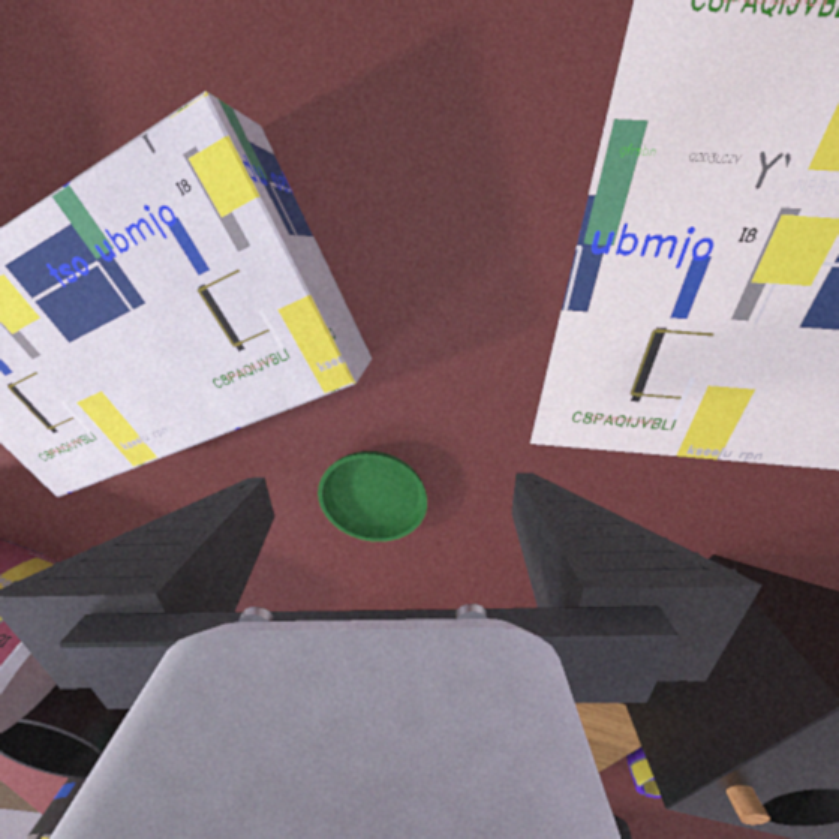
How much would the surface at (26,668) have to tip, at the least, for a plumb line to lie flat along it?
~0°.
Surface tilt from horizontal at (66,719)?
~90°.
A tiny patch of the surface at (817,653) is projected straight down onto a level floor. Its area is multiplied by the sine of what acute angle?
~0°.
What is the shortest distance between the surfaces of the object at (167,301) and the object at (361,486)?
~3.4 cm.
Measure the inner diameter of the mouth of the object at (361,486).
~4.6 cm.
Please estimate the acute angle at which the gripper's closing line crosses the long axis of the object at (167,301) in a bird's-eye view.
~21°.
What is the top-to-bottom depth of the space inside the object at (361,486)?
~0.6 cm.
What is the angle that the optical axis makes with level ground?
~63°.
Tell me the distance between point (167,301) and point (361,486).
~10.2 cm.
